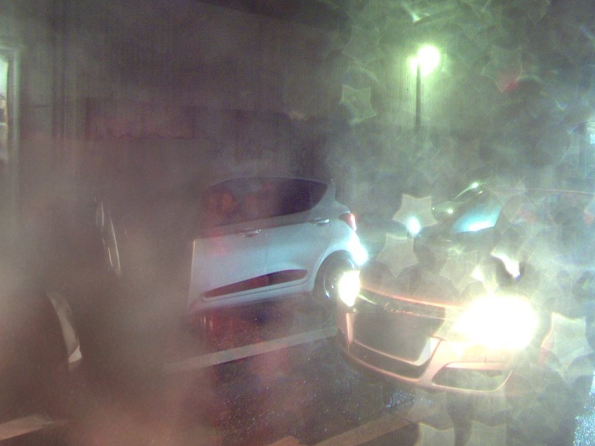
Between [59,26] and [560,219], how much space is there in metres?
9.12

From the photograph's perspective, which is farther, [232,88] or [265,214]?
[232,88]

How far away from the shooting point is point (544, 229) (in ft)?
16.9

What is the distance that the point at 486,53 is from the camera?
18.4 m

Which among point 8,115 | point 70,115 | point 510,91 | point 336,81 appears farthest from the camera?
point 510,91

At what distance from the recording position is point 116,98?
11079mm

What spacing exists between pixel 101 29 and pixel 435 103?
381 inches

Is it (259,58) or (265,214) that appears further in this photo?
(259,58)

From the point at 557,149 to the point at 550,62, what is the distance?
3.28 metres

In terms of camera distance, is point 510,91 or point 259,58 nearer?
point 259,58

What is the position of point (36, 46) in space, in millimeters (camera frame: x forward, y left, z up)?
(10172, 4481, 2949)

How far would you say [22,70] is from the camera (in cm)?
1008

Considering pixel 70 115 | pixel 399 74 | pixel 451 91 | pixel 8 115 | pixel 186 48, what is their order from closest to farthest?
pixel 8 115, pixel 70 115, pixel 186 48, pixel 399 74, pixel 451 91

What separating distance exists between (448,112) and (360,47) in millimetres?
4004

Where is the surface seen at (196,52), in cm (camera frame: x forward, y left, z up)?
(1197, 208, 341)

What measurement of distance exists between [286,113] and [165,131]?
3.00 m

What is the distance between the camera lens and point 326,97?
1411 centimetres

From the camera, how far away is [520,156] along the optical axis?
64.4 ft

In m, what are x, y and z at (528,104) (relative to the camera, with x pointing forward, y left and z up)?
(19.69, -8.28, 4.06)

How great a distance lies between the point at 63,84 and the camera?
34.6 feet

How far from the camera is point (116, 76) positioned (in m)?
11.0

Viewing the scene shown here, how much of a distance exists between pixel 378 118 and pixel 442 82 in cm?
294

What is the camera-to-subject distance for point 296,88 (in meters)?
13.5
